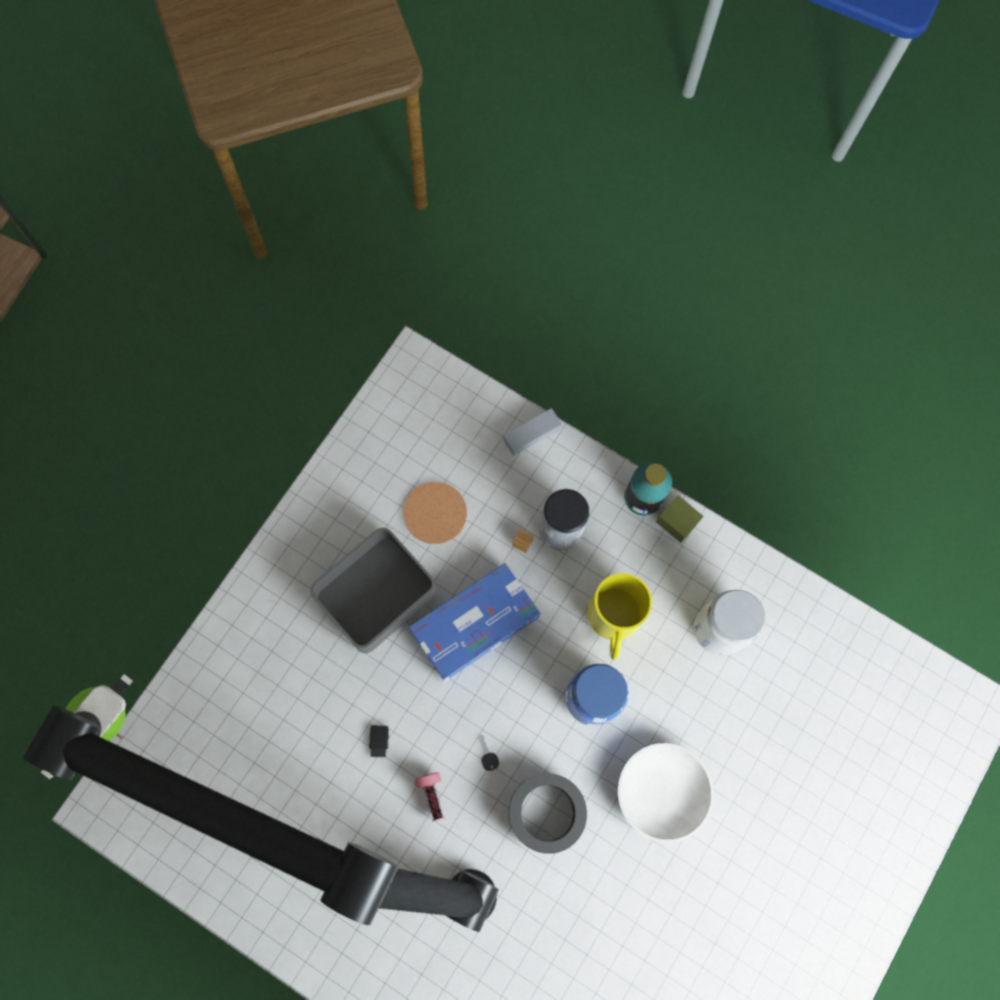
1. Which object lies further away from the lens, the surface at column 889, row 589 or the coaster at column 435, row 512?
the surface at column 889, row 589
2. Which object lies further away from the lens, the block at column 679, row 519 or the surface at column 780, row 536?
the surface at column 780, row 536
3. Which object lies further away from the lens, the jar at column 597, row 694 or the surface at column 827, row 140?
the surface at column 827, row 140
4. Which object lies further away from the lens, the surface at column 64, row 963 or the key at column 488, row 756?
the surface at column 64, row 963
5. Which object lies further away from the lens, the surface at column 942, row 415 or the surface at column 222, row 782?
the surface at column 942, row 415
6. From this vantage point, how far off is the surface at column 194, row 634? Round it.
166 cm
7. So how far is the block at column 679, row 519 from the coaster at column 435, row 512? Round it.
37 cm
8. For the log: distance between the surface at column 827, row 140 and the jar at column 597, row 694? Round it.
168 cm
